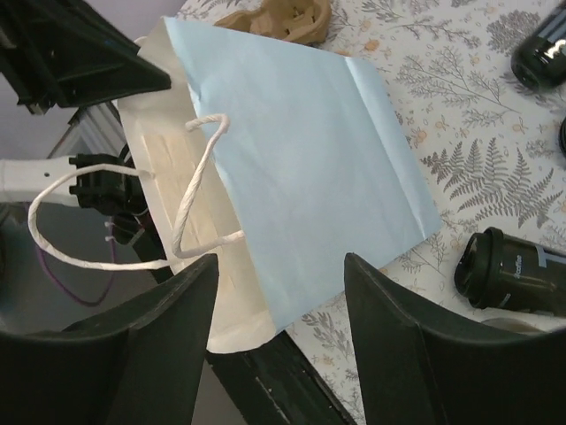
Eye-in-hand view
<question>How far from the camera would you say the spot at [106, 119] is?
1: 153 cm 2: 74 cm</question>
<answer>2</answer>
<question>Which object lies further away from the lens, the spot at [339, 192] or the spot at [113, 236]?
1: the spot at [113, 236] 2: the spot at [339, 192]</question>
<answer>1</answer>
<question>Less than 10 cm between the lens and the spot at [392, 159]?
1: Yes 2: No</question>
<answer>2</answer>
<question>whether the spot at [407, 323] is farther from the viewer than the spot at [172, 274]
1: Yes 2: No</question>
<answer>2</answer>
